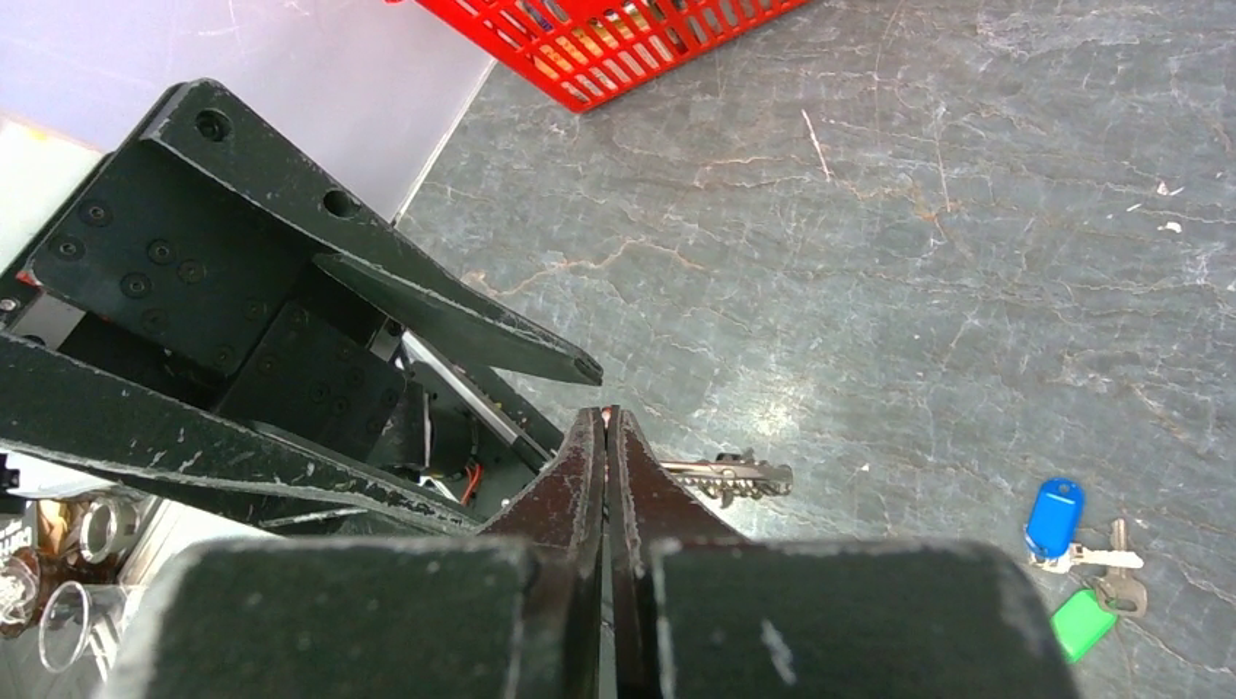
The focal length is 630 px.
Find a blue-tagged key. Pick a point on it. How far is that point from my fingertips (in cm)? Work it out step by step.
Where the fingertips would meet: at (606, 425), depth: about 14.9 cm
Blue-tagged key: at (1061, 495), depth: about 37.1 cm
Ahead = object depth - fingertip depth = 37.1 - 14.9 = 22.2 cm
Right of the fingertips: about 26.8 cm
Down from the fingertips: about 6.9 cm
Distance = sqrt(ahead^2 + right^2 + down^2) = sqrt(22.2^2 + 26.8^2 + 6.9^2) = 35.5 cm
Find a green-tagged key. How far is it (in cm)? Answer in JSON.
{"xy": [1083, 622], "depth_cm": 35.3}
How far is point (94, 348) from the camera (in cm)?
15.4
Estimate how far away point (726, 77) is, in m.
0.542
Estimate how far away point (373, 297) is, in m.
0.181
